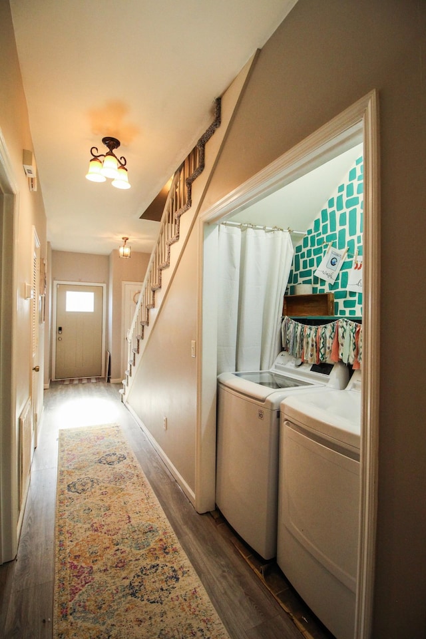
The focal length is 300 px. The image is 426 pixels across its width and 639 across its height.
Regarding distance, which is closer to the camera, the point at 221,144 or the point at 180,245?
the point at 221,144

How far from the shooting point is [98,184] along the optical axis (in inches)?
123

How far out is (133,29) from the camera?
1.44m

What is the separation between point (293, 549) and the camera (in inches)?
57.6

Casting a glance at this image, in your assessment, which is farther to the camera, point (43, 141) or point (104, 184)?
point (104, 184)

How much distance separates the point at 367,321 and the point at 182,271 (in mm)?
1726

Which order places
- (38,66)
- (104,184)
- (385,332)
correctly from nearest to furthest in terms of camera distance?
(385,332) < (38,66) < (104,184)

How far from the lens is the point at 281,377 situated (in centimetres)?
220

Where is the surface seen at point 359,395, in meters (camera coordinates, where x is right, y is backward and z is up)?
(0.83, -1.72, -0.43)

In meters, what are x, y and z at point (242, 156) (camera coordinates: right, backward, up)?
(0.16, -1.66, 0.89)

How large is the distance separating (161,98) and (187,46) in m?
0.42

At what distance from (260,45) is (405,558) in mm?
2149

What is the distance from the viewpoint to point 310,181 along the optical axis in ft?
6.91

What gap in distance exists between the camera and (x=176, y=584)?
1.52 meters

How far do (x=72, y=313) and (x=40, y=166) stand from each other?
3984 millimetres

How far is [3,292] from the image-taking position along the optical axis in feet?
5.22

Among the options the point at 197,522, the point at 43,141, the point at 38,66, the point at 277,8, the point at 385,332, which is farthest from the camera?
the point at 43,141

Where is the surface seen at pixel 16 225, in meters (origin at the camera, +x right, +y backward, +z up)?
(-1.07, -1.65, 0.51)

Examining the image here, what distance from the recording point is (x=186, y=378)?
2.34 meters

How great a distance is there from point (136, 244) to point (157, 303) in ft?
9.59

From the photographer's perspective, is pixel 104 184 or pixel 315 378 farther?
pixel 104 184

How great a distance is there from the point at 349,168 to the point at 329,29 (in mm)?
1044

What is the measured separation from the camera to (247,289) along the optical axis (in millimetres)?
2297
